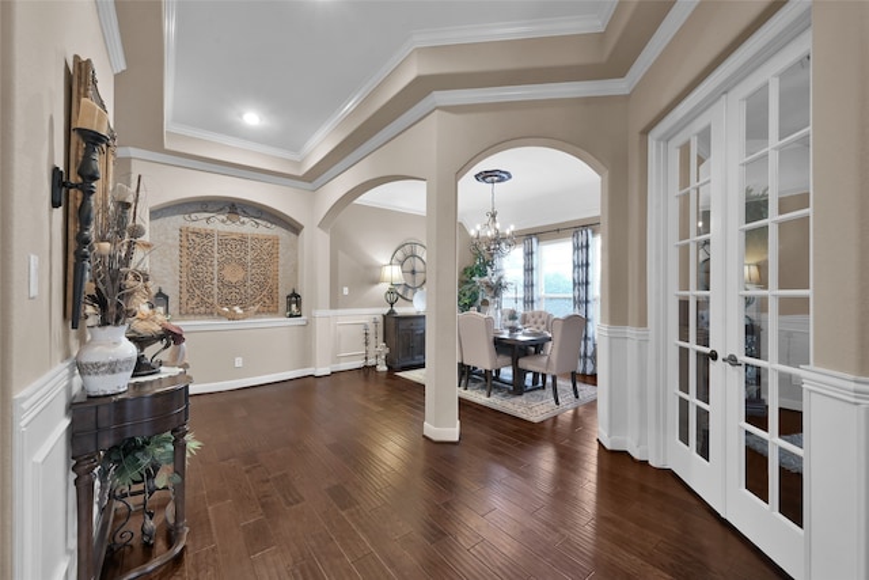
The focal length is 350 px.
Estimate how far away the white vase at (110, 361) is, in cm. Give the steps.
Opposite edges: (107, 325), (107, 396)
Real span: about 29.3 cm
Span in pixels = 396 - 325 = 71 px
Distance = focal length * real span / span in pixels = 350 * 29.3 / 71 = 144.4 cm
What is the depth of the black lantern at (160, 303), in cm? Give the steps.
Opposite edges: (161, 286), (161, 313)
Real span: about 31.5 cm
Span in pixels = 313 - 286 = 27 px
Distance = focal length * real span / span in pixels = 350 * 31.5 / 27 = 408.3 cm
